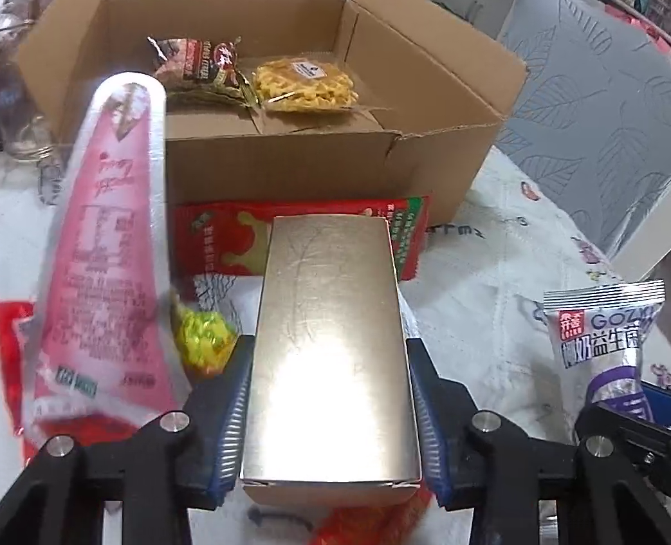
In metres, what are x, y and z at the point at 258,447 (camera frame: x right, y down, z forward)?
(-0.018, 0.042, 0.087)

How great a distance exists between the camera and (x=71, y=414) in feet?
0.362

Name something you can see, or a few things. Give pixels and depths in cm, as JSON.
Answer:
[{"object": "small red packet", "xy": [367, 535], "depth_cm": 12.2}, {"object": "red snack pack", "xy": [225, 239], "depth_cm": 17.5}, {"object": "yellow-green sweet", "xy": [202, 339], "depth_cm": 14.2}, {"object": "yellow snack pack", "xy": [305, 85], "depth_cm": 29.0}, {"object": "pink snack packet", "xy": [103, 271], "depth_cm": 11.4}, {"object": "noodle packet", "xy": [199, 65], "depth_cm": 26.2}]

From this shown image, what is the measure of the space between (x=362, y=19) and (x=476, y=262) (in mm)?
241

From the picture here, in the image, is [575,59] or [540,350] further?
[575,59]

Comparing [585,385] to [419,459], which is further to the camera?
[585,385]

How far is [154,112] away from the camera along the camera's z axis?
0.405 feet

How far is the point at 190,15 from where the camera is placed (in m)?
0.274

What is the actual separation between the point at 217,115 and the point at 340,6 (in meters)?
0.175

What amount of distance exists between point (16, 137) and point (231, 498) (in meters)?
0.284

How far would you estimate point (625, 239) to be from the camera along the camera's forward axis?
52.4 cm

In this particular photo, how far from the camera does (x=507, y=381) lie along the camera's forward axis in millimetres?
205

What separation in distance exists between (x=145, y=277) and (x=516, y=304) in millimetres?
221

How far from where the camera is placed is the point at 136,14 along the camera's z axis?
0.821 feet

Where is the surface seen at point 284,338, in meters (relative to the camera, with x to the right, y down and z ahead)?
(-0.014, 0.019, 0.112)

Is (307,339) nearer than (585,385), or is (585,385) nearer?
(307,339)

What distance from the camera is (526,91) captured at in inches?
22.58

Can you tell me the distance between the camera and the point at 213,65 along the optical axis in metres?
0.268
